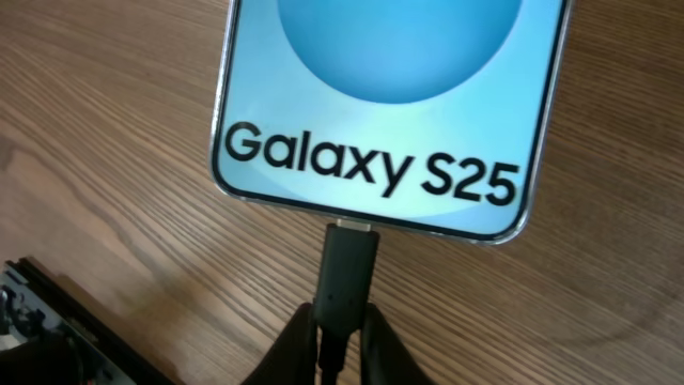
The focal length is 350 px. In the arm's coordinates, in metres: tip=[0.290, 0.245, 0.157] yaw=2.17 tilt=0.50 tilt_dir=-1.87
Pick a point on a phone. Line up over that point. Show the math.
Phone: pixel (386, 94)
Spot straight below the gripper: (338, 318)
Error right in the picture ≈ 0.015 m
Error up in the picture ≈ 0.056 m
Picture right, in the arm's axes = (cos(yaw), sin(yaw)) = (cos(2.17), sin(2.17)) = (-0.564, 0.826)
Picture up, in the arm's axes = (-sin(yaw), cos(yaw)) = (-0.826, -0.564)
Move = error right * picture right + error up * picture up = 0.015 * (-0.564, 0.826) + 0.056 * (-0.826, -0.564) = (-0.055, -0.019) m
Target = tip + move = (0.290, 0.245) + (-0.055, -0.019) = (0.235, 0.226) m
Distance to move = sqrt((-0.055)^2 + (-0.019)^2) = 0.058 m
Lined up before the move (within 0.02 m)? 0.058 >= 0.02, so no
